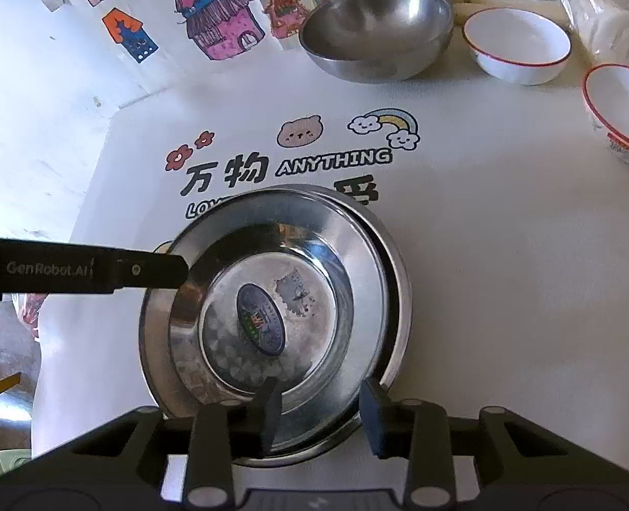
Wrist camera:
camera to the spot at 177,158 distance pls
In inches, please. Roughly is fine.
Its depth is about 14in.
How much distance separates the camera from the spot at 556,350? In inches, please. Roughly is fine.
About 7in from the camera.
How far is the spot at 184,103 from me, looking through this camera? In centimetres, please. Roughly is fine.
Estimated at 39cm.
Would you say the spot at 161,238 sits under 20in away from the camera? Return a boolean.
true
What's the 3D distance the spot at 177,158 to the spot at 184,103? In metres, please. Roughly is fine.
Best guess: 0.09m.
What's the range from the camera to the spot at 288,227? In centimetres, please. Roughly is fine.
23cm.
